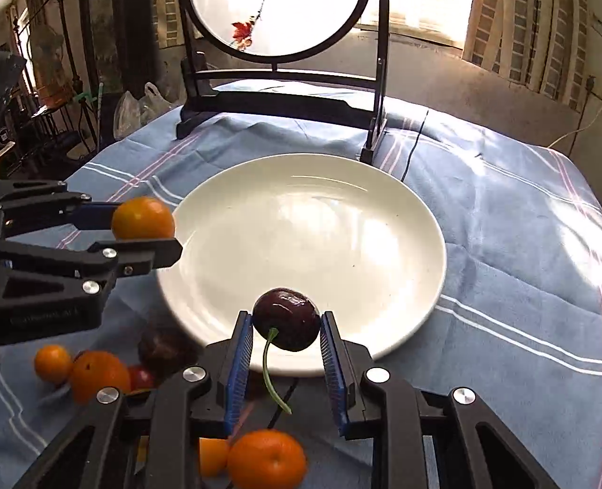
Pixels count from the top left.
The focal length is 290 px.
<question>what depth is the surface at 273,118 at
Reply in plain English.</question>
<answer>Somewhere near 494 mm.</answer>
<question>Tell me the distance from the viewpoint to the surface at 134,322. Reply in plain English.</question>
<answer>Somewhere near 214 mm.</answer>
<question>From the camera, how far is the surface at 485,131? Reply in plain English.</question>
<answer>Around 487 mm.</answer>
<question>Please report the distance between the lens and the surface at 505,378. Reply in plain English.</question>
<answer>Somewhere near 175 mm.</answer>
<question>is the surface at 302,201 further away than 200 mm from cam
Yes or no?</question>
<answer>Yes.</answer>
<question>Please tell me the depth of the surface at 161,323 as seen from the camera. Reply in plain English.</question>
<answer>217 mm or so.</answer>
<question>Tell me how far into the scene the surface at 361,453 sits, measured from the camera. Reply in plain English.</question>
<answer>Roughly 149 mm from the viewpoint.</answer>
<question>What is the direct line distance between the surface at 302,201 and the surface at 505,378? Reply in plain English.</question>
<answer>Roughly 268 mm.</answer>
